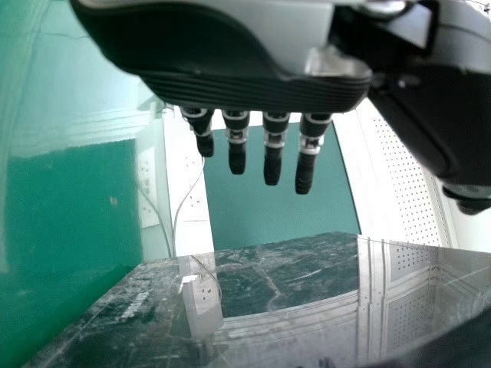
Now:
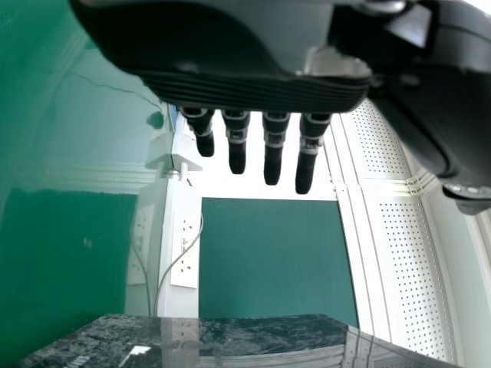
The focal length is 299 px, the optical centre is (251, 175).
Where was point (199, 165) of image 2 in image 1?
hidden
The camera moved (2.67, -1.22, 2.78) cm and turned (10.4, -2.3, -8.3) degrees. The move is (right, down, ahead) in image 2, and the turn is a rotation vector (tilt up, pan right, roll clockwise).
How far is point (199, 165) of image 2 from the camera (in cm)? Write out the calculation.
In image 1: hidden, so can't triangulate
Estimated depth ≈ 79.4 cm
